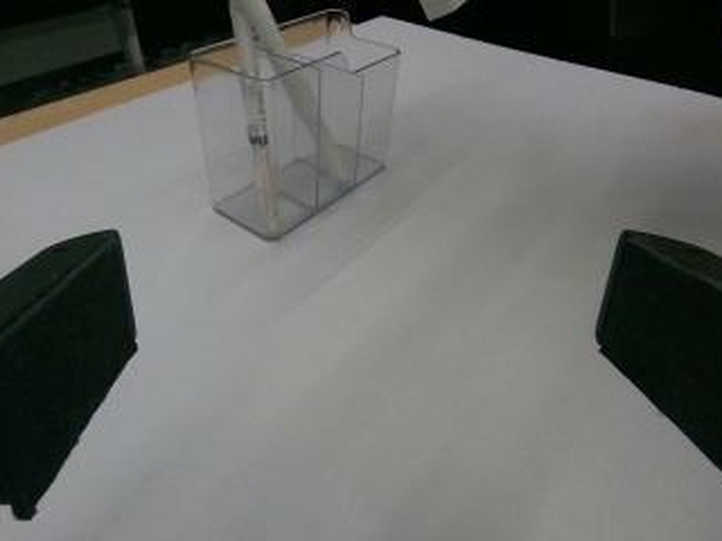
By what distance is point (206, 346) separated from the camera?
23.9 cm

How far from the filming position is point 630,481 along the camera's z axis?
202mm

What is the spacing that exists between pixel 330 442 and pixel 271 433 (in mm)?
25

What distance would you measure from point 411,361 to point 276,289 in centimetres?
8.6

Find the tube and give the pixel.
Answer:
(303, 102)

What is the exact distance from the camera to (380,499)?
18.9 centimetres

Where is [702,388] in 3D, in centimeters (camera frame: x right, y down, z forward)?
(4.9, 1.7, 7.4)

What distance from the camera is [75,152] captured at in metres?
0.371

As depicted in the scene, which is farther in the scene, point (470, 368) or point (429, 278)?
point (429, 278)

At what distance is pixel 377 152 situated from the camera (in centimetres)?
35.9

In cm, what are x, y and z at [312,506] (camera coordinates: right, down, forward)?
(-1.9, 9.0, 18.5)

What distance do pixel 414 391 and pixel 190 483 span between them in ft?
0.338

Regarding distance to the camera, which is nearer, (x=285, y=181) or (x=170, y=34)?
(x=285, y=181)

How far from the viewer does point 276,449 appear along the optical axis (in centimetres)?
20.1

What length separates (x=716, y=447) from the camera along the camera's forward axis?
0.238 feet

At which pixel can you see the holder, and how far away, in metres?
[348,107], 0.301 metres

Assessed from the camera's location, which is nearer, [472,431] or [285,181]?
[472,431]

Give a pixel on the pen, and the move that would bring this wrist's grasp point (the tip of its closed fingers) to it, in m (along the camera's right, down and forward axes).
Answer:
[260, 136], offset (-0.051, -0.066, 0.148)

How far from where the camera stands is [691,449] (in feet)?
0.707

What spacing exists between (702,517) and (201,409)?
0.204 metres
